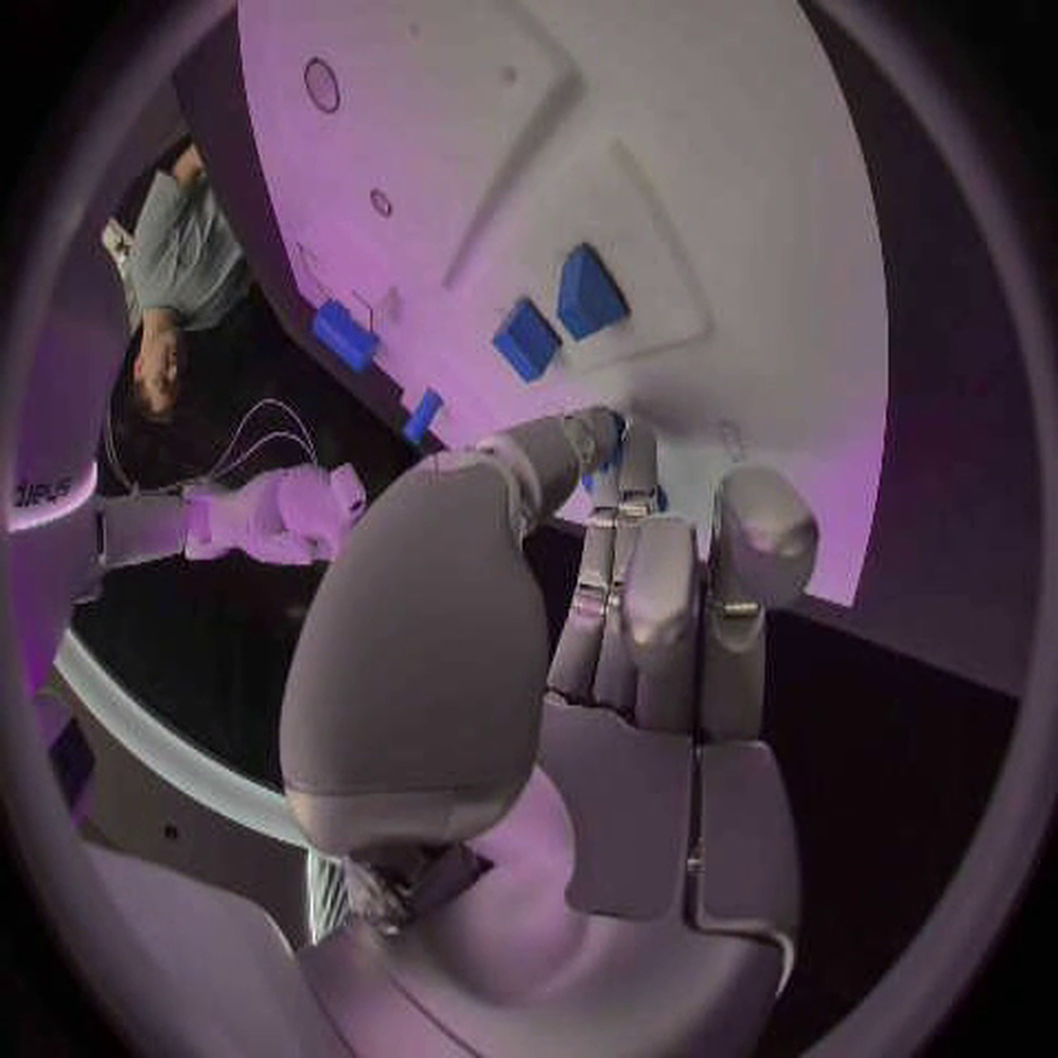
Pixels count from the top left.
(1) Any idea how wide the small blue block seen at (527, 340) is (inches)?
Solution: 0.8 inches
(2) how far away is the small blue block seen at (527, 340) from the camera in this shot
[inches]
Solution: 4.2 inches
